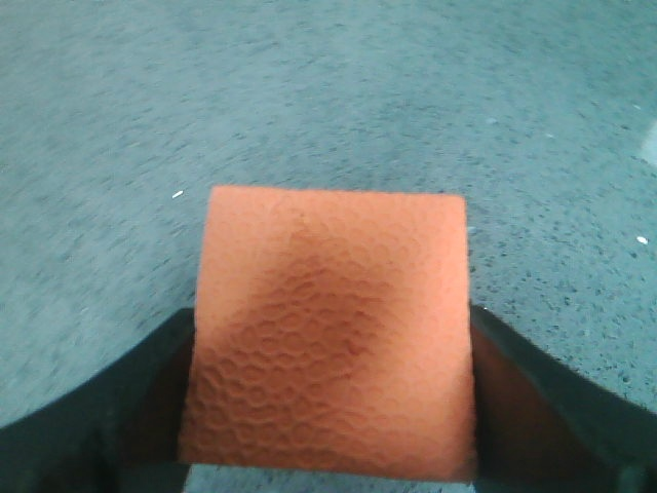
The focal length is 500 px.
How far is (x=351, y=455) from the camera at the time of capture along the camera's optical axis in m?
0.095

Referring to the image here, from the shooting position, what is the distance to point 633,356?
214 mm

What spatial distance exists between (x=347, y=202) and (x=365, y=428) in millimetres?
47

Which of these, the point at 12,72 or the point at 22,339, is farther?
the point at 12,72

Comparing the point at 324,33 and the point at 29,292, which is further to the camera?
the point at 324,33

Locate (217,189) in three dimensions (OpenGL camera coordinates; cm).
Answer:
(-2.5, 0.8, -11.3)

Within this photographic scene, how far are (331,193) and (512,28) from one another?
0.722ft

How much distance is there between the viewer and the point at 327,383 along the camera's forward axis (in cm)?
9.9

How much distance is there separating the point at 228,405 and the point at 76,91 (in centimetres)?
23.8

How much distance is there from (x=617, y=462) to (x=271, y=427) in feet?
0.195

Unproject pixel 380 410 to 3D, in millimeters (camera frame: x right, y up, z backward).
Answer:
(10, -36, -97)

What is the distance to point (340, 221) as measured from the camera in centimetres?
11.1

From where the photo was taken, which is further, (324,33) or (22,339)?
(324,33)

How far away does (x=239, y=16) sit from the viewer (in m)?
0.292

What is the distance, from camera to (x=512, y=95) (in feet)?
0.868

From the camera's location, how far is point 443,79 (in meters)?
0.270

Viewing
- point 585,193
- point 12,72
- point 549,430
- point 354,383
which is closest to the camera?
point 549,430

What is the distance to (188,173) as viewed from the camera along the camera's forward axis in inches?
10.02

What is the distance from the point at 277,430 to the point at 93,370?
0.512 ft

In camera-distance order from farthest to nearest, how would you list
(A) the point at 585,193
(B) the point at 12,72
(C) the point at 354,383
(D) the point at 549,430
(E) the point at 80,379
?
(B) the point at 12,72
(A) the point at 585,193
(E) the point at 80,379
(C) the point at 354,383
(D) the point at 549,430

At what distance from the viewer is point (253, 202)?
0.113 m

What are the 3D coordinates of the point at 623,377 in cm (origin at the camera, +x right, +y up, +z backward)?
(12.2, -6.4, -21.1)

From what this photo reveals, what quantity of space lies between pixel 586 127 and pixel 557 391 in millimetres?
215
